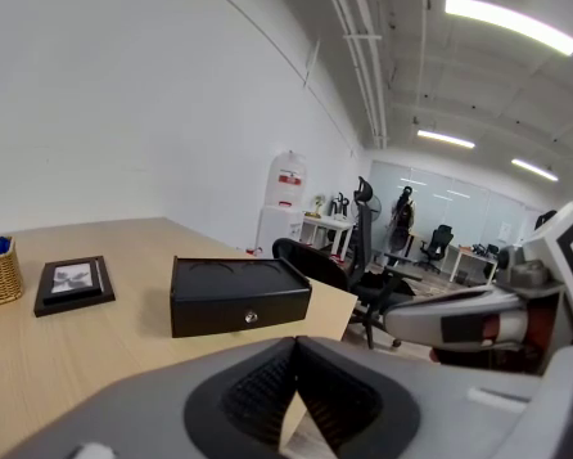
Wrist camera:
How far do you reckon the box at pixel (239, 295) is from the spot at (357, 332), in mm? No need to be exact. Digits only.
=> 1537
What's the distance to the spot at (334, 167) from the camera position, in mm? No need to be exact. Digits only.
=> 3021
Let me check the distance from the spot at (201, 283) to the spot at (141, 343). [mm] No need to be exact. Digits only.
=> 129
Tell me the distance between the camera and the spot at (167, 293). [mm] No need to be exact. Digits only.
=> 342
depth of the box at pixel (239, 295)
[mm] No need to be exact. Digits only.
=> 286
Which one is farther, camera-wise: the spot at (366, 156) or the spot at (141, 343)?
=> spot at (366, 156)
